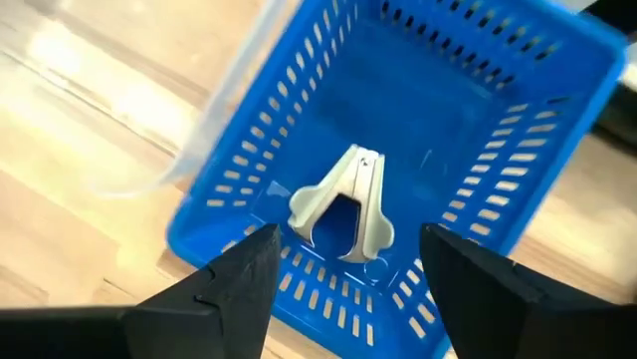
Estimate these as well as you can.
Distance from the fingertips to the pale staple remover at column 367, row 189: 47 millimeters.
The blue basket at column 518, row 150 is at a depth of 140 millimeters.
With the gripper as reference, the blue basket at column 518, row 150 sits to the right.
